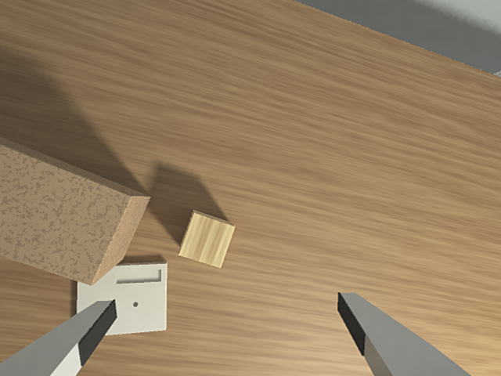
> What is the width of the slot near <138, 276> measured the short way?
1.3 cm
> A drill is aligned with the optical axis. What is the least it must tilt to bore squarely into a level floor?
12 deg
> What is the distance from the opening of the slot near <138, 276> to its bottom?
0.3 cm
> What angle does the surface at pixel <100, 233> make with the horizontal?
0 deg
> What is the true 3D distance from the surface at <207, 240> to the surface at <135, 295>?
9.9 cm
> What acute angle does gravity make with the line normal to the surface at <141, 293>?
0 deg
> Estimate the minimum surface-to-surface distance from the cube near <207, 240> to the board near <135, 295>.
2.0 cm
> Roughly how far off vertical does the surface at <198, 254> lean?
90 deg
